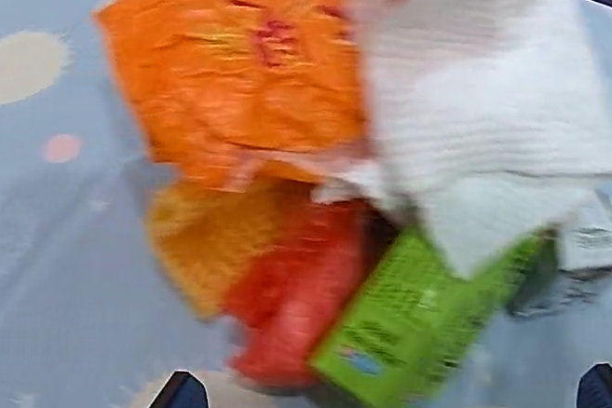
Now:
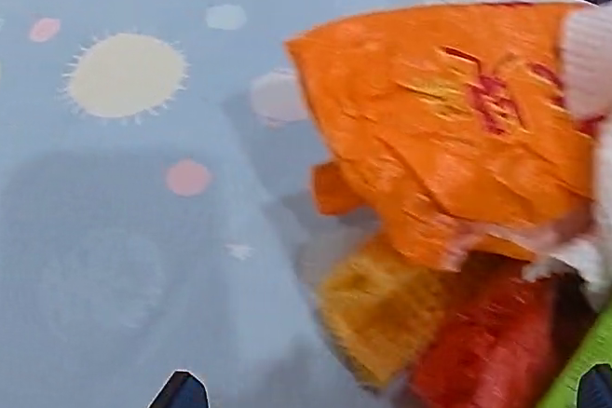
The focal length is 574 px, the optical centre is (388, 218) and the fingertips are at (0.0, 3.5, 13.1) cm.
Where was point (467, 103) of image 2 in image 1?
[248, 44]
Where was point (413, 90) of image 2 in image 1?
[195, 38]
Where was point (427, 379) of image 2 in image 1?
[239, 304]
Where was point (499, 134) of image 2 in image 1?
[275, 68]
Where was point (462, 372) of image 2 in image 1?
[263, 294]
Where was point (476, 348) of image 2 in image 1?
[277, 272]
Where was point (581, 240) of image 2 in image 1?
[367, 160]
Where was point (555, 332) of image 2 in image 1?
[365, 255]
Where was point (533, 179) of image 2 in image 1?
[312, 106]
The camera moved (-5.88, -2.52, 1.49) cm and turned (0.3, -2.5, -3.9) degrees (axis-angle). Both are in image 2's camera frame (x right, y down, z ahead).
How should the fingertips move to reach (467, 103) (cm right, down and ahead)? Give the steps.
Same point in image 1: (248, 44)
Lens distortion: small
With the camera's turn undone = (248, 44) rotated by (-0.3, 2.5, 3.9) degrees = (286, 41)
Disparity in x = 286 - 467 = -181 px
Pixels from centre = 286 - 388 = -102 px
Depth = (focal length × move right - pixels from centre × move ahead) / disparity = (574 × (-5.88) - (-102) × 1.49) / (-181) = (-3375.12 - (-151.98)) / (-181) = -3223.14 / (-181) = 17.8 cm
Right of the camera = (x - centre x) × depth / focal length = (467 - 388) × 17.8 / 574 = 2.4 cm
Down from the camera = (y - centre y) × depth / focal length = (103 - 218) × 17.8 / 574 = -3.6 cm
Offset = (right, down, depth) - fingertips = (2.4, -3.6, 17.8) - (0.0, 3.5, 13.1) = (2.4, -7.1, 4.7) cm
Between the fingers? no
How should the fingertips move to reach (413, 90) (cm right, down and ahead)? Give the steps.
Same point in image 1: (195, 38)
Lens distortion: too large to triangulate
Depth ≈ 16.4 cm
Right of the camera = (x - centre x) × depth / focal length = (413 - 388) × 16.4 / 574 = 0.7 cm
Down from the camera = (y - centre y) × depth / focal length = (90 - 218) × 16.4 / 574 = -3.7 cm
Offset = (right, down, depth) - fingertips = (0.7, -3.7, 16.4) - (0.0, 3.5, 13.1) = (0.7, -7.2, 3.3) cm
Between the fingers? no
